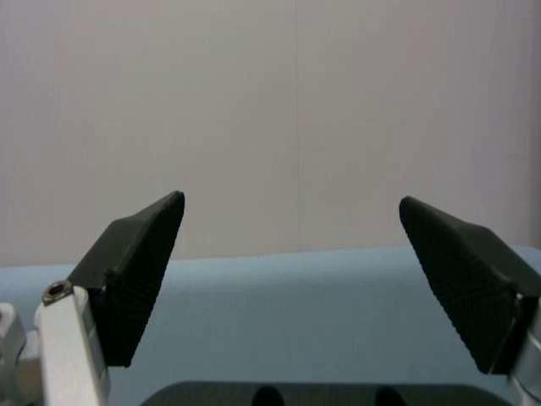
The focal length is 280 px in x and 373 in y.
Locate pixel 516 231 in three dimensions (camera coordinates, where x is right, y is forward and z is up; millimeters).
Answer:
(686, 760, -60)

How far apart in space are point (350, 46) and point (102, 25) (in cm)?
59.2

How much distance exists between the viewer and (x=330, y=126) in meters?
0.686

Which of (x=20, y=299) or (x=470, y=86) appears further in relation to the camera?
(x=470, y=86)

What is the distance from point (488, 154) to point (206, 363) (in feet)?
2.745

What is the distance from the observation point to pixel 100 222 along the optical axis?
0.624 m

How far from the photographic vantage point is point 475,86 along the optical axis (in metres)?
0.735

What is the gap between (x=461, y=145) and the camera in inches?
29.26

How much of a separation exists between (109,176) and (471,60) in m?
0.934

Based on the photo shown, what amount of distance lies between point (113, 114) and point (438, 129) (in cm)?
80.7

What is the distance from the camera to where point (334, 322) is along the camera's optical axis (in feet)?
2.117

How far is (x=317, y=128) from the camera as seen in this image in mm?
680

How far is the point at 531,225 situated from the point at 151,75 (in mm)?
1046

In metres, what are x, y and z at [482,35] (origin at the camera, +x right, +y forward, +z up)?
(0.571, 0.738, 0.339)

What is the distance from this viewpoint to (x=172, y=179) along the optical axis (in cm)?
61.4

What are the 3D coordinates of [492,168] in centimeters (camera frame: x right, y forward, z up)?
(61.3, 75.4, 7.2)

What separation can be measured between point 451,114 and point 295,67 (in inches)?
17.14

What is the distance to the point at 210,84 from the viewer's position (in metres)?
0.641

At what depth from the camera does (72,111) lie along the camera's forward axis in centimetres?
58.8
